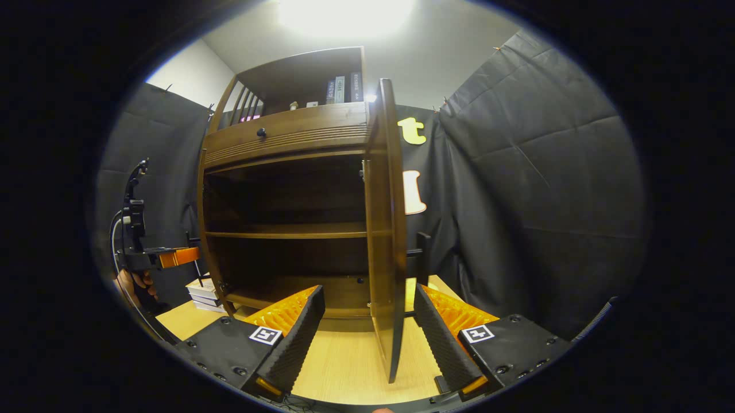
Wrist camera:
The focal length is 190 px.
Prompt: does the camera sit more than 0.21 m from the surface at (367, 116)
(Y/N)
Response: Y.

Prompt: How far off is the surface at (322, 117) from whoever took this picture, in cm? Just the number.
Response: 41.7

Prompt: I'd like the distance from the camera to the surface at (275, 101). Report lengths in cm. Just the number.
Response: 74.7

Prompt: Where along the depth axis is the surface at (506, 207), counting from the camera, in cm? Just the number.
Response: 67.0

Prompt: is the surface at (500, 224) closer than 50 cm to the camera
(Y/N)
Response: N.

